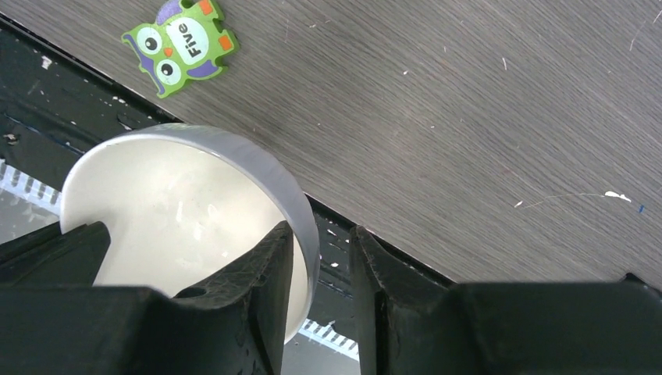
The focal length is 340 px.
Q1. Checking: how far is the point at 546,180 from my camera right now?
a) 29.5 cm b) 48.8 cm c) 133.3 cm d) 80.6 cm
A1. a)

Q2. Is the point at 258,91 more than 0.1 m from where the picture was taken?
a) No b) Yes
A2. b)

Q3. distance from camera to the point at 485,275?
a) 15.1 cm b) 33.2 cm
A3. b)

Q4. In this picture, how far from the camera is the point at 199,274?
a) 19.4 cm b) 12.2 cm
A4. a)

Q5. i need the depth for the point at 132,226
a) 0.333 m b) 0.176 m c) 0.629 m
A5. b)

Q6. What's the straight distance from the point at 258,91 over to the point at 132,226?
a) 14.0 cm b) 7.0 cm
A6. a)

